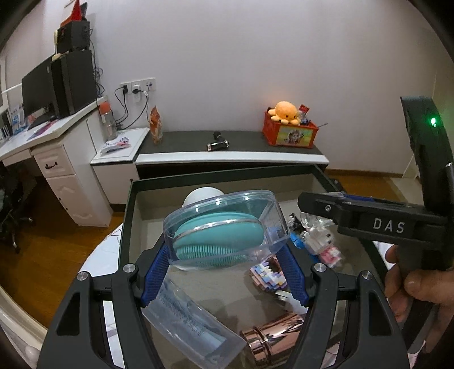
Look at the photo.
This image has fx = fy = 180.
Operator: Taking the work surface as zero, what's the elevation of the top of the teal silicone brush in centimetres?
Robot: 12.5cm
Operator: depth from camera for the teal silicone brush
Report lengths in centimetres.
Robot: 8.3cm
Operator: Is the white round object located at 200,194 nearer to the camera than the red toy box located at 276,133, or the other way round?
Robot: the white round object
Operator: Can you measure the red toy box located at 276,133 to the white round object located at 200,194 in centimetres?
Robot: 95.3cm
